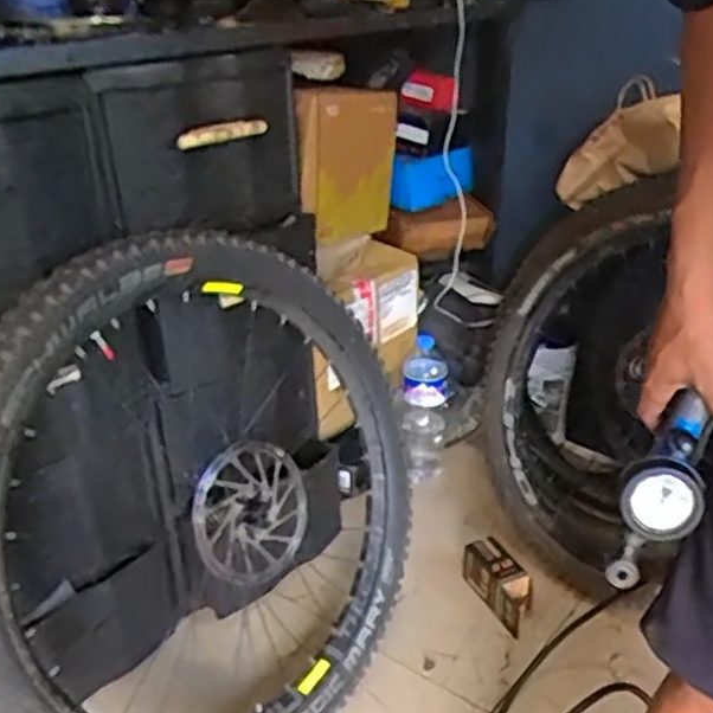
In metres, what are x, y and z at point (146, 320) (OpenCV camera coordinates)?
(-0.253, -0.042, 1.033)

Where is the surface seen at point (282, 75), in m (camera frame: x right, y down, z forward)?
(-0.104, -0.402, 1.229)

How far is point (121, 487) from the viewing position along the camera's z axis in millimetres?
1131

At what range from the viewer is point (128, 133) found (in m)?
1.03

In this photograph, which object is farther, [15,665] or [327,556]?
[327,556]

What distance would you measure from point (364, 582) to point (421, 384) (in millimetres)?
442

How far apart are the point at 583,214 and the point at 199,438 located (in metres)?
0.82

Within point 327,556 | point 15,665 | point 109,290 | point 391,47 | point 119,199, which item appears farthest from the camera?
point 391,47

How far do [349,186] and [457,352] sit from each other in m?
0.42

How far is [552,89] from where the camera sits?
1.68m

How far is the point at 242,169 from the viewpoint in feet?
3.80

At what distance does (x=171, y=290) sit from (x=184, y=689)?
0.56m

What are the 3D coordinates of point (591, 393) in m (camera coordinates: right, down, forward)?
(0.475, 0.076, 1.635)

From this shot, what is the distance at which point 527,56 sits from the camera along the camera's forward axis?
1.65 m

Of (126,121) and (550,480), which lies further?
(550,480)

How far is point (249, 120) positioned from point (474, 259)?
0.67 meters

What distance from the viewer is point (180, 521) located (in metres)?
1.24

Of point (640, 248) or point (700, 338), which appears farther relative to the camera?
point (640, 248)

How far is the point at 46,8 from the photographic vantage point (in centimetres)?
113.8

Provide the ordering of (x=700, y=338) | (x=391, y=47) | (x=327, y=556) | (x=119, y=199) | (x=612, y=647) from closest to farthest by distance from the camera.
(x=700, y=338) < (x=119, y=199) < (x=612, y=647) < (x=327, y=556) < (x=391, y=47)

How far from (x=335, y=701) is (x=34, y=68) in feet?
2.84

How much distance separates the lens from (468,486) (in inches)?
64.97

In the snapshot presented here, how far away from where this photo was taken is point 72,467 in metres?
1.05
